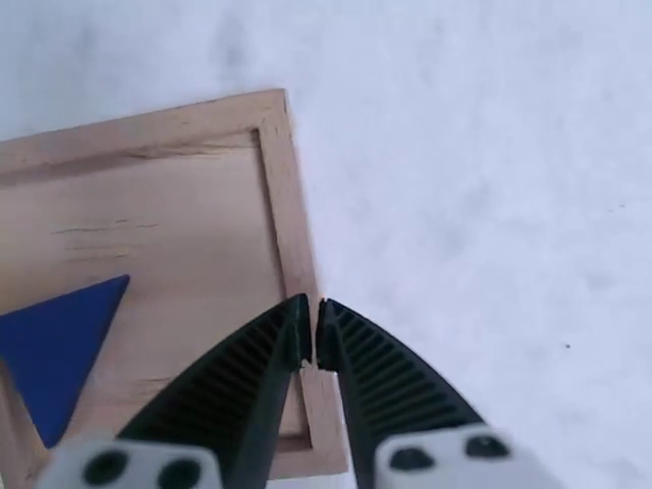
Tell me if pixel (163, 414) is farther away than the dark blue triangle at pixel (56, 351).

no

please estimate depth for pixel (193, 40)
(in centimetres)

14.1

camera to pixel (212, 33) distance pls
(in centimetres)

14.0

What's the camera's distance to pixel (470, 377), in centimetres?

15.1

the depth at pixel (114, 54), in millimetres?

143

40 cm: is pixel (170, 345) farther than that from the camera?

no

